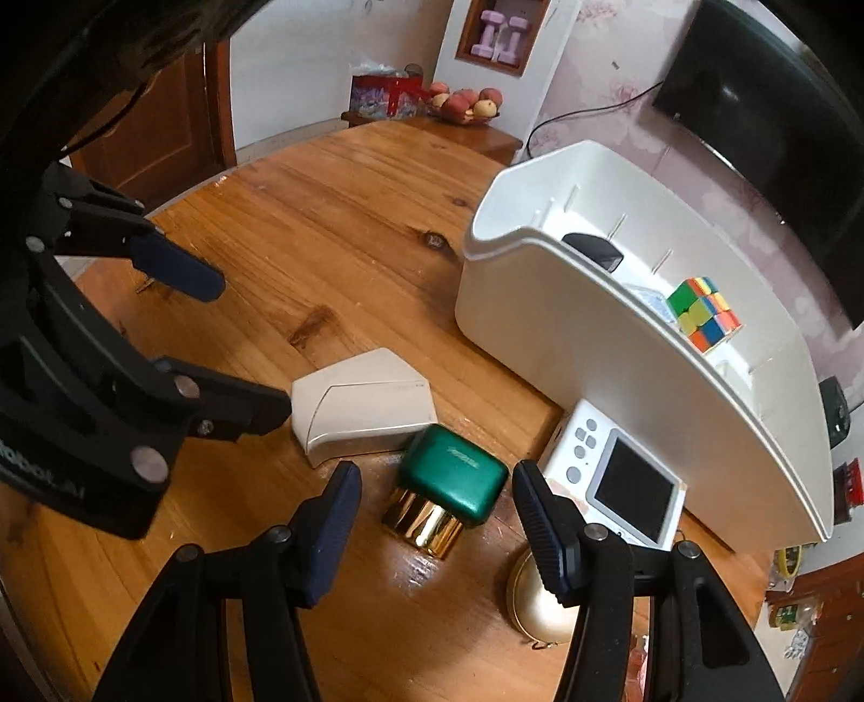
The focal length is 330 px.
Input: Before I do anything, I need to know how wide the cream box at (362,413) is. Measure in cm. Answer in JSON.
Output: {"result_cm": 4.1}
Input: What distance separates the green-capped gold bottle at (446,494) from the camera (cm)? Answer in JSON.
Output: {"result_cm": 10.5}
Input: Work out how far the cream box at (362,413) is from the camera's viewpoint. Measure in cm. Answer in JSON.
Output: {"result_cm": 12.6}
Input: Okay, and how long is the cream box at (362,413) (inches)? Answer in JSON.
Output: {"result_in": 2.3}
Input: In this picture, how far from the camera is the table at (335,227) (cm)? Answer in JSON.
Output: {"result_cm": 21.1}
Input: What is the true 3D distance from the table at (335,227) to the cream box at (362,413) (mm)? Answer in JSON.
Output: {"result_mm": 155}
